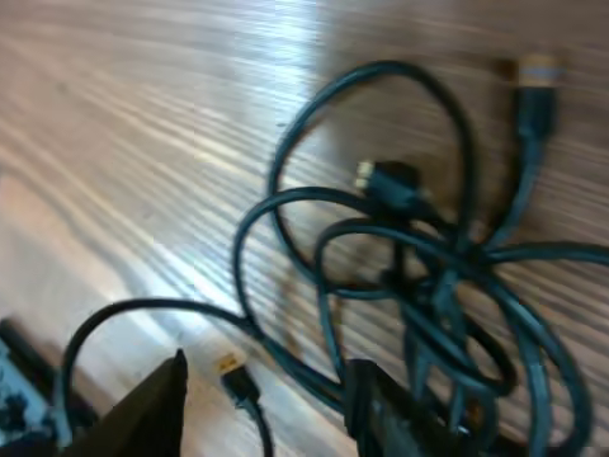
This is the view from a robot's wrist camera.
Q: What two moves in the plane normal to the approach direction would put the TCP in line with the connector near (240, 386)? [meters]
A: left: 0.018 / down: 0.103
Q: how far do I still have to push forward to be even with the connector near (240, 386)
[meters]
A: 0.098
